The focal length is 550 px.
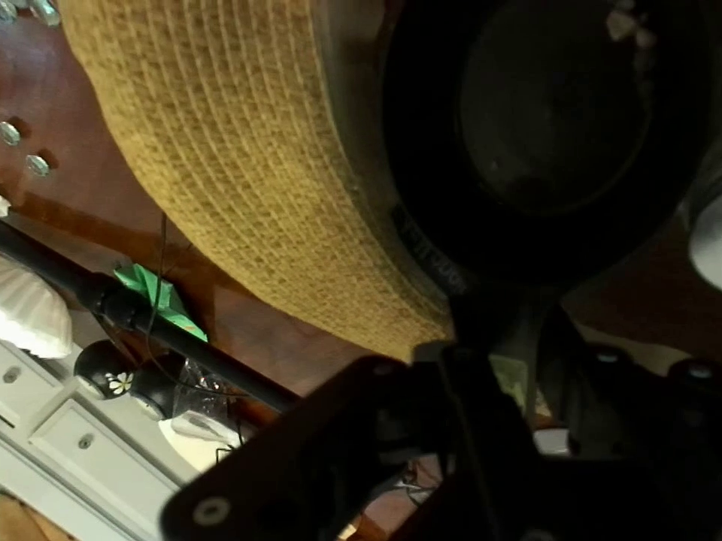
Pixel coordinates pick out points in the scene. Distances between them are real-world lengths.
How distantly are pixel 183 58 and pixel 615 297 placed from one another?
0.496 ft

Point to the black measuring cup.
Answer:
(546, 143)

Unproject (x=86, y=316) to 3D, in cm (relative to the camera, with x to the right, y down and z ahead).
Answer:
(-32.9, 5.6, 68.8)

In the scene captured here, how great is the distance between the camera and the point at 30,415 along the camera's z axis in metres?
1.46

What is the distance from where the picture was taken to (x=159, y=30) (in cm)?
13.2

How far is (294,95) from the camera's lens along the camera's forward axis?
15.1 centimetres

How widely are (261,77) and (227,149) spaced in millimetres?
24

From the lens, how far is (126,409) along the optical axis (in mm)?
1612

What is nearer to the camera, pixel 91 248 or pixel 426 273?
pixel 426 273

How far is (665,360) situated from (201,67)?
16.5cm

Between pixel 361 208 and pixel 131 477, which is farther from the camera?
pixel 131 477

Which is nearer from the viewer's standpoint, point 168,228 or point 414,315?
point 414,315

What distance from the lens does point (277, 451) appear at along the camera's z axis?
95 millimetres

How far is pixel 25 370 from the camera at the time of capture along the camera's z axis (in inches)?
58.40

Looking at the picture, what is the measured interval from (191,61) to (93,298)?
414 millimetres

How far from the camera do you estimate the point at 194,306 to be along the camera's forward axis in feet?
1.70

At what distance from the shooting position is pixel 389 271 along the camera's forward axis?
0.572ft

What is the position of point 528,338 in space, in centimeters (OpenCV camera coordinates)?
(4.6, 1.9, 14.7)
